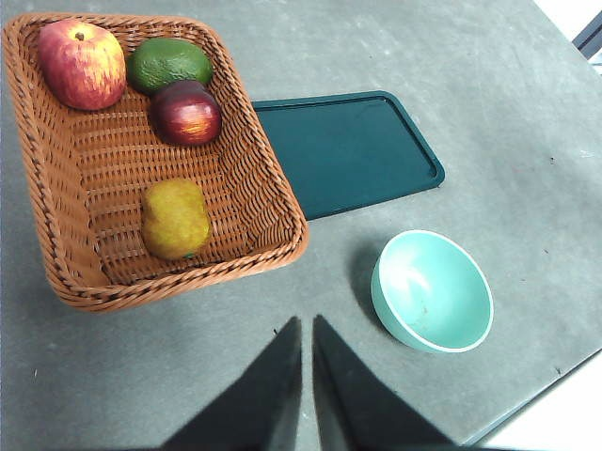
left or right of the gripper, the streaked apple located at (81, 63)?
left
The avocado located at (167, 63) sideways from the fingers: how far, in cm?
13.6 centimeters left
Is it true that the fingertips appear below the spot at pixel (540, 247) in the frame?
yes
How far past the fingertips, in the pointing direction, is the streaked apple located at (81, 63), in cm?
around 28.3 centimeters
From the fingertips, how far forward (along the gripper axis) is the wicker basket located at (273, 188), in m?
around 0.268 meters
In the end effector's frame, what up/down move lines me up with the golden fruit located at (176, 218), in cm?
4.1 centimeters down
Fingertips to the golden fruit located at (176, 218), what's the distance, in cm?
around 23.9 centimeters
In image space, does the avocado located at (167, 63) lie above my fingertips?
yes
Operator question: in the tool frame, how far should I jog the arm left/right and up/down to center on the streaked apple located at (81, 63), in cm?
19.3 centimeters left; 7.3 centimeters up
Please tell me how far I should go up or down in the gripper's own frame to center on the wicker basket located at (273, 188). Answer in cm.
3.2 centimeters down
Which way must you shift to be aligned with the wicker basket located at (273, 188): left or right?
left
